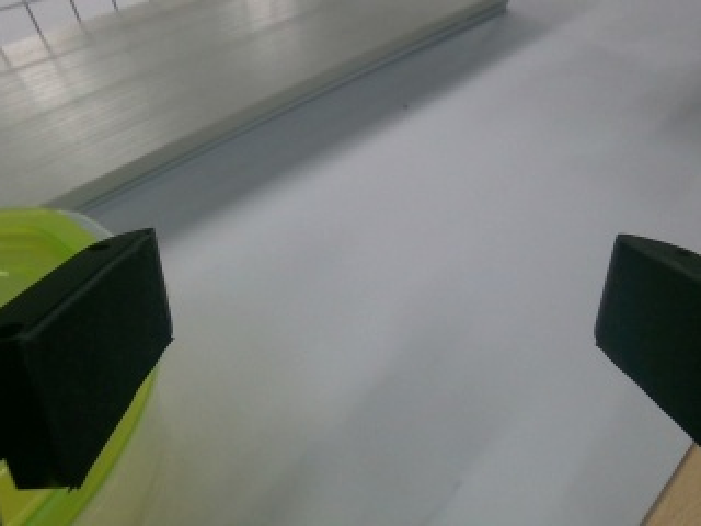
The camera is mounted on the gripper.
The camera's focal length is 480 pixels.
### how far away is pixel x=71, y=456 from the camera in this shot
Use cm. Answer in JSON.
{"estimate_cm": 6.4}

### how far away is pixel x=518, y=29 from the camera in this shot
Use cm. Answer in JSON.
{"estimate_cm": 34.7}

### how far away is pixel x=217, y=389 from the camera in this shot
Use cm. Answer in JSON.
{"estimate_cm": 16.9}

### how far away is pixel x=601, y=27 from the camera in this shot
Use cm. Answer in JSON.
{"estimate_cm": 35.3}

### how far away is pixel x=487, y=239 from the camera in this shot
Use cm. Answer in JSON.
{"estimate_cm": 21.8}

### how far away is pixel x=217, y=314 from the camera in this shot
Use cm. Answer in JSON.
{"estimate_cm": 18.8}

